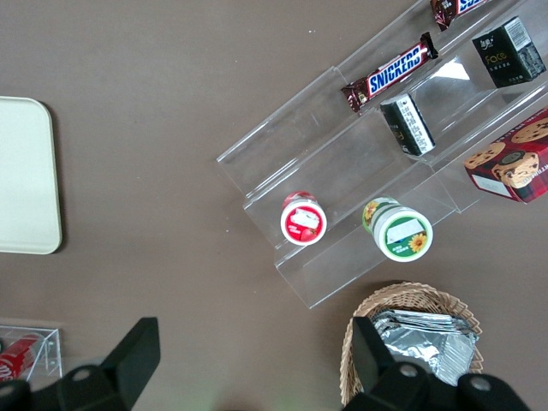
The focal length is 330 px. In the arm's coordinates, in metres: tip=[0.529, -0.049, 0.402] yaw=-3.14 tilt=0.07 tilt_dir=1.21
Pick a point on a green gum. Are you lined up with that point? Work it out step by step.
Green gum: pixel (402, 232)
Going straight down, the gripper lands at: (279, 189)
Gap right in the image ≈ 0.129 m
Gap up in the image ≈ -0.011 m
Image right, in the arm's axes = (cos(yaw), sin(yaw)) = (cos(-3.14), sin(-3.14)) = (-1.000, -0.002)
Image up, in the arm's axes = (-sin(yaw), cos(yaw)) = (0.002, -1.000)
Move = gap right × image right + gap up × image up = 0.129 × (-1.000, -0.002) + (-0.011) × (0.002, -1.000) = (-0.129, 0.011) m
Goal = tip + move = (0.529, -0.049) + (-0.129, 0.011) = (0.400, -0.038) m
Length of the move = √((-0.129)² + 0.011²) = 0.129 m
Lined up (within 0.02 m)? 0.129 ≥ 0.02, so no
